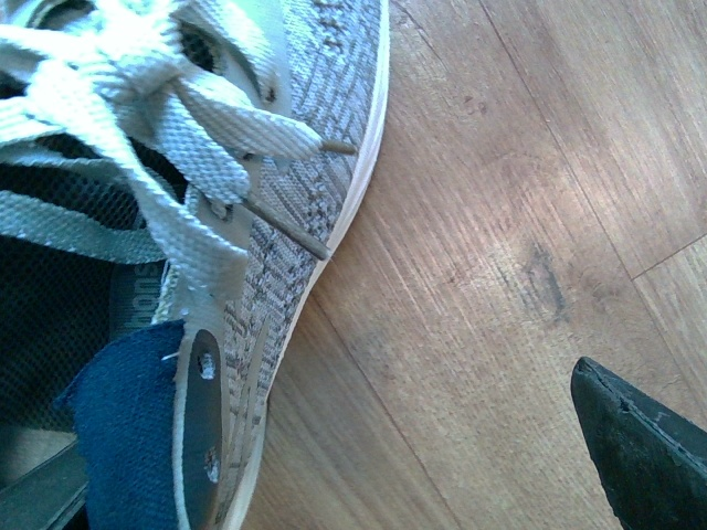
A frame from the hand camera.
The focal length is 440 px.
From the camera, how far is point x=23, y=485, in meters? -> 0.064 meters
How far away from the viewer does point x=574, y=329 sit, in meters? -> 0.171 meters
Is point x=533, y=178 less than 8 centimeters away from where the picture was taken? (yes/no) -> No
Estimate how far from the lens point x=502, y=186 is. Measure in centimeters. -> 16.5 centimeters
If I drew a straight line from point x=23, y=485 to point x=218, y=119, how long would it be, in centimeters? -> 6.3 centimeters
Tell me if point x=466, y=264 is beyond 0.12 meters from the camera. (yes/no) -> Yes
